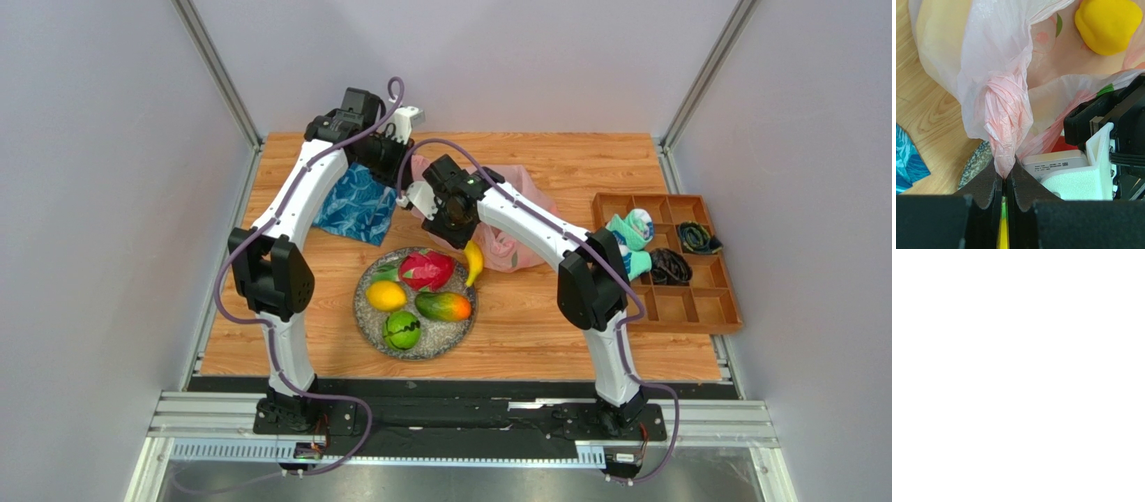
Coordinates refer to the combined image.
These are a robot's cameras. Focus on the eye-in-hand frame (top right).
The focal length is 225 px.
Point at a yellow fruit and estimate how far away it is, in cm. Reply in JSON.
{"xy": [1108, 25], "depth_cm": 32.5}
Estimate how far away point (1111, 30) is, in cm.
32.6
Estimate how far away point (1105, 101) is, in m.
0.173
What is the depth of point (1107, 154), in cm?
14.7
